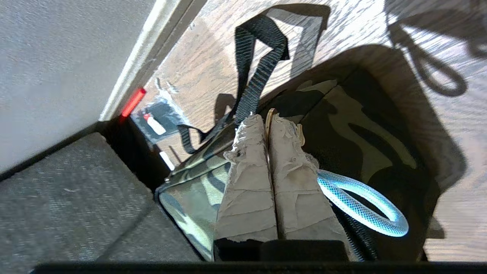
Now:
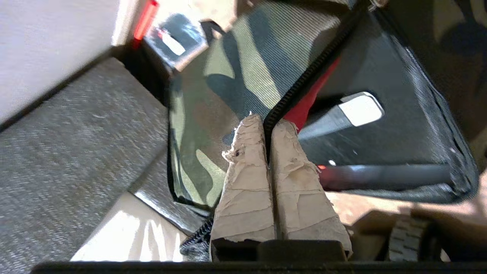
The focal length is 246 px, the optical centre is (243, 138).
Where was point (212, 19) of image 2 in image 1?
[192, 111]
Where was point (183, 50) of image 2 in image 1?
[164, 131]
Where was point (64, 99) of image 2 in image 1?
[37, 172]
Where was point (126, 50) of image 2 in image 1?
[111, 125]
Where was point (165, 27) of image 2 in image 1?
[150, 111]
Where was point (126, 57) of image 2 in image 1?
[109, 132]
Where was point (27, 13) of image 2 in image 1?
[18, 109]
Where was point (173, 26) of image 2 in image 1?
[157, 112]
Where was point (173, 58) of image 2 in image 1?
[155, 136]
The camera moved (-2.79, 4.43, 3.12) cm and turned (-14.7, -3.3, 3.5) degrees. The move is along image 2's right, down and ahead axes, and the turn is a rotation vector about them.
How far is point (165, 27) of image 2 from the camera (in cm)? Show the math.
Same point in image 1: (150, 111)
Lens distortion: small
With the camera's turn undone = (150, 111) rotated by (14.7, 3.3, -3.5) degrees = (157, 51)
Parallax in y = 51 - 27 = 24 px
Pixels from centre = 51 - 138 = -87 px
Depth = (focal length * move down - pixels from centre * move ahead) / parallax = (246 * 4.43 - (-87) * 3.12) / 24 = (1089.78 - (-271.44)) / 24 = 1361.22 / 24 = 56.7 cm
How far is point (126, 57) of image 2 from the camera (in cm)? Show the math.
Same point in image 1: (109, 132)
Lens distortion: small
With the camera's turn undone = (109, 132) rotated by (14.7, 3.3, -3.5) degrees = (120, 76)
Parallax in y = 76 - 57 = 19 px
Pixels from centre = 76 - 138 = -62 px
Depth = (focal length * move down - pixels from centre * move ahead) / parallax = (246 * 4.43 - (-62) * 3.12) / 19 = (1089.78 - (-193.44)) / 19 = 1283.22 / 19 = 67.5 cm
